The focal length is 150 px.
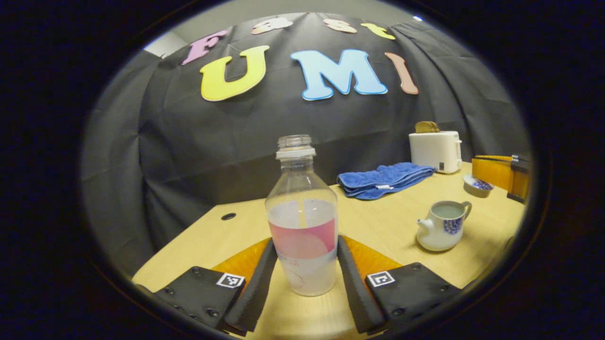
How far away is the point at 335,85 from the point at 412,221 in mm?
584

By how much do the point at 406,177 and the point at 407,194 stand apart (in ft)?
0.322

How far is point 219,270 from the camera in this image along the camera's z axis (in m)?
0.071

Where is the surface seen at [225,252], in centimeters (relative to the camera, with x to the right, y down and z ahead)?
(-17.1, 20.3, 25.8)

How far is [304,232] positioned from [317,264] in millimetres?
43

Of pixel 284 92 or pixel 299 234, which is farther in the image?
pixel 284 92

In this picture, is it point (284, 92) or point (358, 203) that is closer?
point (358, 203)

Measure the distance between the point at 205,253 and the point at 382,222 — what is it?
409mm

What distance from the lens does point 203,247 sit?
0.275 meters

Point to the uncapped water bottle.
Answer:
(302, 222)

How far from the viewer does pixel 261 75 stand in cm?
48.9

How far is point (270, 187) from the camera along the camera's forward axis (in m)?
0.571

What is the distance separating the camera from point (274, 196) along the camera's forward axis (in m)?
0.110

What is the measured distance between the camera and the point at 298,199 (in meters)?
0.104

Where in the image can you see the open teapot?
(442, 226)

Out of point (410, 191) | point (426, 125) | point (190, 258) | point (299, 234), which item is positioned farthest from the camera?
point (426, 125)

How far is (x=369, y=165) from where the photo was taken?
57.4cm

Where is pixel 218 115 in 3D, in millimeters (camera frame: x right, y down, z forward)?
(-343, -261, 510)

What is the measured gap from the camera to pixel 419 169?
0.440 m
